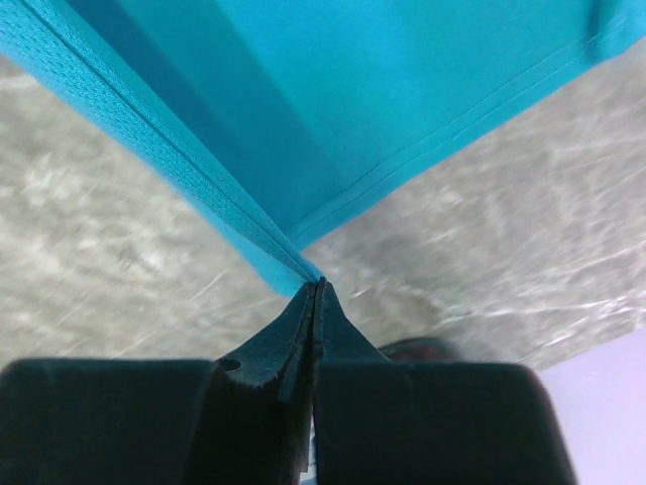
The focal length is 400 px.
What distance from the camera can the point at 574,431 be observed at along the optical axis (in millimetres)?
397

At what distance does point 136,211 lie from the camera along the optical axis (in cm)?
17.7

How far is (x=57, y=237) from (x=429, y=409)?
197mm

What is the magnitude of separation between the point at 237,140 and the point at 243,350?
104 millimetres

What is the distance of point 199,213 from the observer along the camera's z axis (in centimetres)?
18.6

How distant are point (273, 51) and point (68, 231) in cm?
12.1

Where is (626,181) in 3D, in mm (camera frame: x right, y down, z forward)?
(179, -36, 238)

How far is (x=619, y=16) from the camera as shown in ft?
0.515

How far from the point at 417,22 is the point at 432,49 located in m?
0.013

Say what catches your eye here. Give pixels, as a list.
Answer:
- doubled teal hem (202,192)

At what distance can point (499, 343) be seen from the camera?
13.64 inches

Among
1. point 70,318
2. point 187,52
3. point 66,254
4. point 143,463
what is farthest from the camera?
point 70,318

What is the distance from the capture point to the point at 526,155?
20.6 cm

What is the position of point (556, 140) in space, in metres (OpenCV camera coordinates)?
(0.117, -0.052, 0.204)

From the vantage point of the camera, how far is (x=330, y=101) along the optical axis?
162mm

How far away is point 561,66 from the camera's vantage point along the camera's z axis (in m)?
0.172

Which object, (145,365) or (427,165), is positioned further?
(427,165)

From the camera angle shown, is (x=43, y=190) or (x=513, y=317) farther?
(x=513, y=317)
